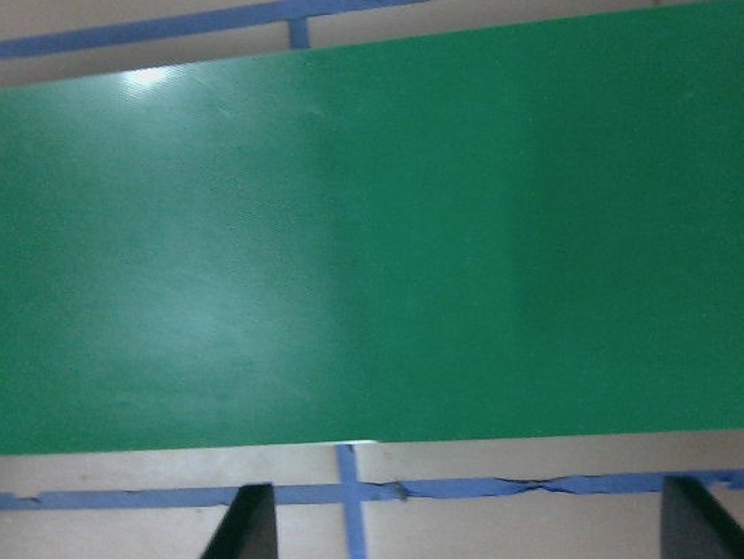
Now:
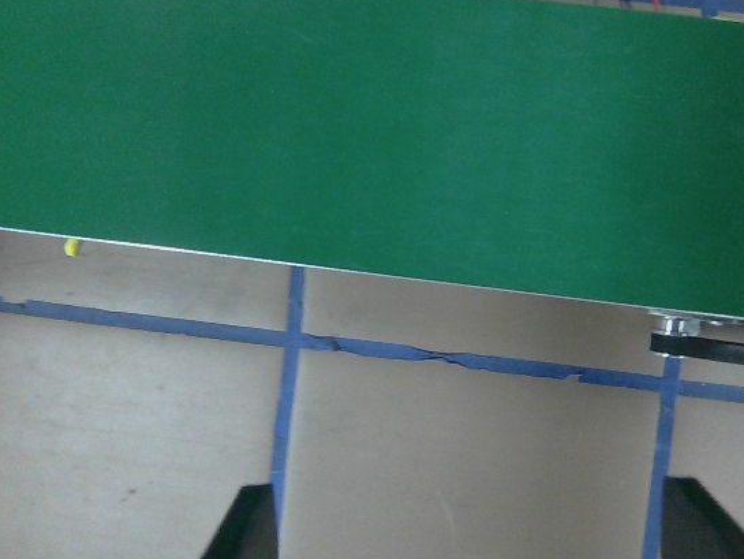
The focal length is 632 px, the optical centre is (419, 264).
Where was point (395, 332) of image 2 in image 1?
[474, 465]
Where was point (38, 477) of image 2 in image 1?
out of view
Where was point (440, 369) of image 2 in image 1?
[541, 502]
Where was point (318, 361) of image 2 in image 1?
[387, 514]
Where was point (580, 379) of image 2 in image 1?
[729, 486]
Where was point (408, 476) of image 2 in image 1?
out of view
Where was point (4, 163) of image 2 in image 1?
out of view
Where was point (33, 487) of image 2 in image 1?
out of view
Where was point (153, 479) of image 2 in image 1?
out of view
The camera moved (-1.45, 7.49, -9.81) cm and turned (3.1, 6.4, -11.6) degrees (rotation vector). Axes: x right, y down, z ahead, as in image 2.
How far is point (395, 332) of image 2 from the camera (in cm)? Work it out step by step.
Match in image 1: (474, 465)
Lens distortion: small
Corrected for the turn = (474, 465) rotated by (-3.1, -6.4, 11.6) degrees = (358, 503)
Parallax in y = 503 - 332 = 171 px
Pixels from centre = 503 - 264 = 239 px
Depth = (focal length × move down - pixels from centre × move ahead) / parallax = (632 × 7.49 - 239 × (-9.81)) / 171 = (4733.68 - (-2344.59)) / 171 = 7078.27 / 171 = 41.4 cm
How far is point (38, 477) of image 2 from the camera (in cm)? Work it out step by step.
Match in image 1: out of view, so can't triangulate
Depth by eye ≈ 42.8 cm
